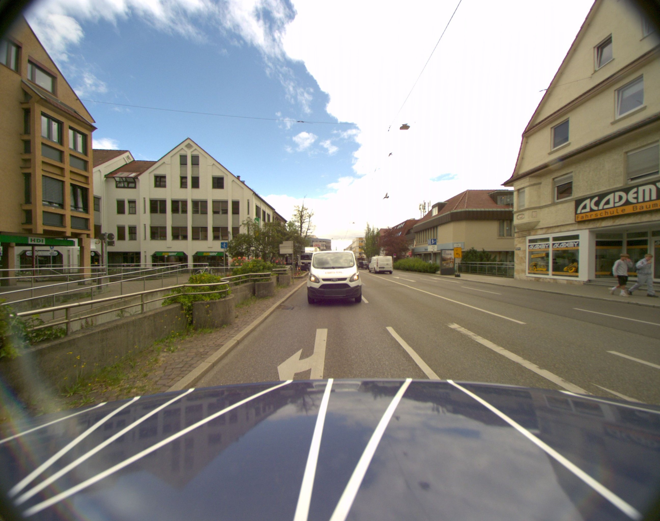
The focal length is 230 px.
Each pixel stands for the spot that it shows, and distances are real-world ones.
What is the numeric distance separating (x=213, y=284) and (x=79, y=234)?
14.2 meters

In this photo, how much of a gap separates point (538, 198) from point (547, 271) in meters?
4.72

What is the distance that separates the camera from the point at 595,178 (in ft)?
38.8

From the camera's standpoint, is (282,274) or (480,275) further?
(480,275)

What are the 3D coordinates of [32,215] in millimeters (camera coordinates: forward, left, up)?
(11751, 15153, 2402)

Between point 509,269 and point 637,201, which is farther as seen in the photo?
point 509,269

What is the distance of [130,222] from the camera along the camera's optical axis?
1160 inches

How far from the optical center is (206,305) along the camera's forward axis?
5139 millimetres

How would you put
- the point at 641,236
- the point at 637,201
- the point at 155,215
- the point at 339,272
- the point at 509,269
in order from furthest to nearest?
the point at 155,215
the point at 509,269
the point at 641,236
the point at 637,201
the point at 339,272

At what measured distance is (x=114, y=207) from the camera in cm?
2928

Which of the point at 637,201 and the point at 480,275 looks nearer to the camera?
the point at 637,201

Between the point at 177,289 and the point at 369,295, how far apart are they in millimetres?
11849

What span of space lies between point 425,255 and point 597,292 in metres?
32.4

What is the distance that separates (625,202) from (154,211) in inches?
1818

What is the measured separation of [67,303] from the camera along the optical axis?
425 inches

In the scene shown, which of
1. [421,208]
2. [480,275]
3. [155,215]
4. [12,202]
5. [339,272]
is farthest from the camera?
[421,208]

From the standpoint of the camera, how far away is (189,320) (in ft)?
15.7

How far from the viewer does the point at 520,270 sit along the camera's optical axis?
54.0 ft

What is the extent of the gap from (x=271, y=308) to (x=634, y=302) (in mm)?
13344

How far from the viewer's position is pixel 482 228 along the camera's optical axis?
30.4 m

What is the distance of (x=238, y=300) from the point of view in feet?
24.9

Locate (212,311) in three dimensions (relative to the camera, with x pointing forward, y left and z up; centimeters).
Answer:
(506, 260, -105)

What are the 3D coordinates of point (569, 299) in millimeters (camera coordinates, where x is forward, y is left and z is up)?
(9957, -10242, -1554)
